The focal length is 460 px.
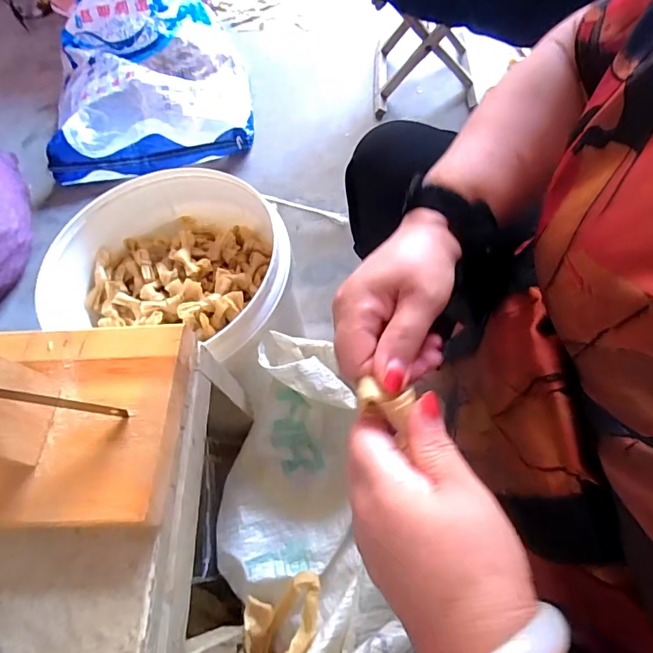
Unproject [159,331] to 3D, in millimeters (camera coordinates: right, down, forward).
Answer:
(-130, 0, 382)

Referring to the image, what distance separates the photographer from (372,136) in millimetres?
495

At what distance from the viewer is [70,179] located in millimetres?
1104

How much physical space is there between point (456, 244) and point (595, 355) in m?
0.113

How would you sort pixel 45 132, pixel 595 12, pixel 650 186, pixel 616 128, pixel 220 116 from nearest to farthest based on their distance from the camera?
pixel 650 186 < pixel 616 128 < pixel 595 12 < pixel 220 116 < pixel 45 132

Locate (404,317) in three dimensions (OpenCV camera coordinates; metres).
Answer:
(0.045, -0.007, 0.258)

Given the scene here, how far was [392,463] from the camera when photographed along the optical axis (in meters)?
0.235

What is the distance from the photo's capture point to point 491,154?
0.979 ft

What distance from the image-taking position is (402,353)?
0.830 ft

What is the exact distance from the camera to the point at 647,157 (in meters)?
0.188

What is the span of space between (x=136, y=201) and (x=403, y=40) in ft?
2.865

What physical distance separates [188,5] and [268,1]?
13.00 inches

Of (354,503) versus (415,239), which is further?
(415,239)

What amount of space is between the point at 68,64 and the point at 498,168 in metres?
1.404

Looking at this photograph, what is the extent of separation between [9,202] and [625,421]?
47.45 inches

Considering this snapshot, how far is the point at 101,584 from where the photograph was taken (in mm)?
342

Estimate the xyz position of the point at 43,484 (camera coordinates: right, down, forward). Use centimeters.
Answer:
(-18.9, 10.3, 34.7)

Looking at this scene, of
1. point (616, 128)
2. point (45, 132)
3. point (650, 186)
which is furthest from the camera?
point (45, 132)

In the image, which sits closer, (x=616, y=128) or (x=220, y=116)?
(x=616, y=128)

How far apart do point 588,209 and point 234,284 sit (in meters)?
0.489

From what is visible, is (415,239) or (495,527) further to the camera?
(415,239)

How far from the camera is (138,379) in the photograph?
1.206 feet

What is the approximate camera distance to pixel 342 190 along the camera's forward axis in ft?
3.284
